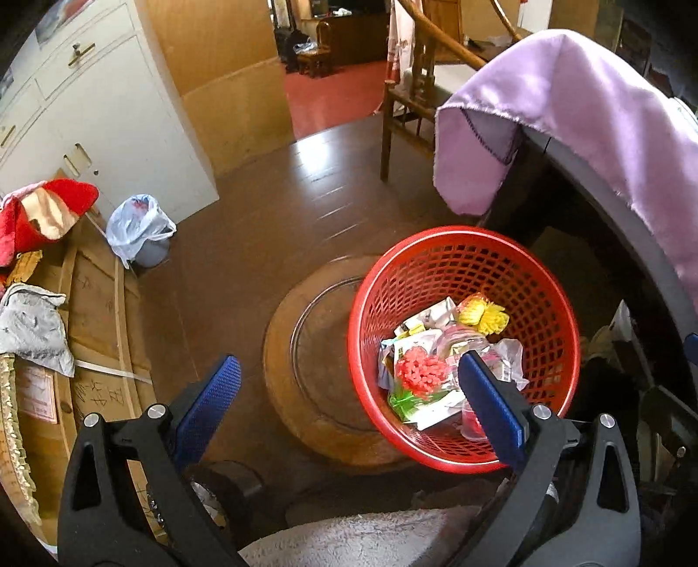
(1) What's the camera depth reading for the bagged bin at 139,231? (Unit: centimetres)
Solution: 72.7 cm
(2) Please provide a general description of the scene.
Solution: The photo shows an indoor room with a shiny brown floor, white cabinets at the upper left and a wooden chair near the top. A red plastic basket containing assorted small items stands in front of an open two-fingered gripper with blue pads. A purple cloth is draped over a dark object on the right, and a doorway in the background leads to an area with a red floor.
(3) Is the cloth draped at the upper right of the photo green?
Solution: No, it is light purple.
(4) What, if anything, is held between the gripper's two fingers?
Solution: Nothing is held between them.
